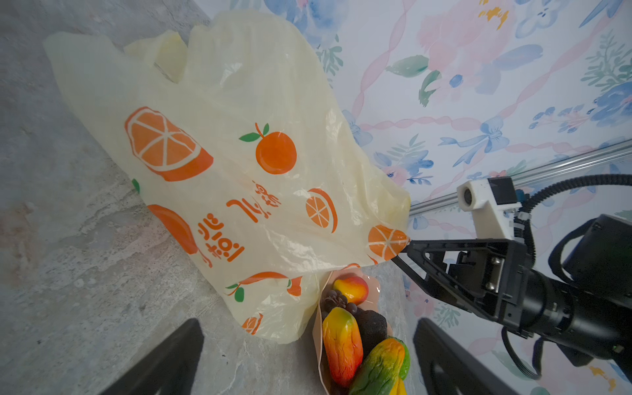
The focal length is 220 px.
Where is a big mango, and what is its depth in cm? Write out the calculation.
Position in the image: (341, 332)
Opposite edges: (325, 350), (361, 342)
Size in pixels = √((361 - 325)² + (350 - 342)²) = 37 px
Physical size ≈ 4.9 cm
Distance from the camera = focal length · physical size / size in pixels = 220 · 4.9 / 37 = 29.1 cm
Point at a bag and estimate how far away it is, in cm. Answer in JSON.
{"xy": [273, 183], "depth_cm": 23.9}
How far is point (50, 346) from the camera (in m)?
0.161
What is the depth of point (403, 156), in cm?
71.7
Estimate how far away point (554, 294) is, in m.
0.218
